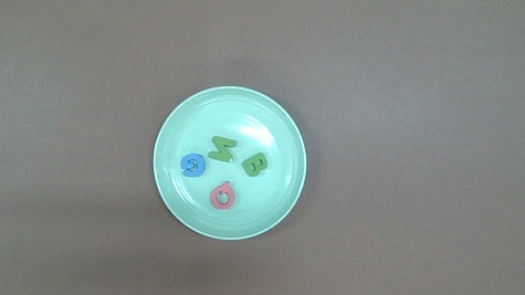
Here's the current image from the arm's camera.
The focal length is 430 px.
**Question:** need width of the pale green plate at (229, 149)
(in centimetres) Format: JSON
**Answer:** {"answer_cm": 19.8}

